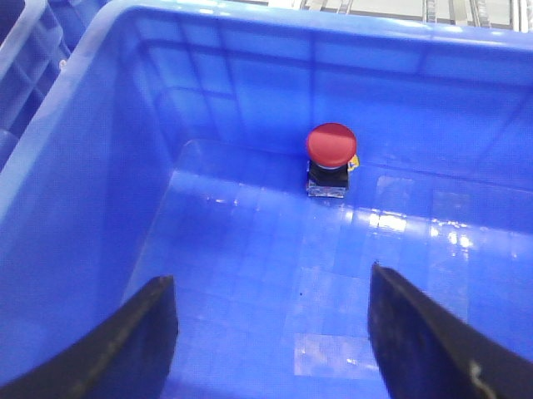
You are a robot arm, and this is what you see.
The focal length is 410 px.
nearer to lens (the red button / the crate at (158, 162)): The red button
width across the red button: 3.6 centimeters
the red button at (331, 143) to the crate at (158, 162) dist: 15.8 centimeters
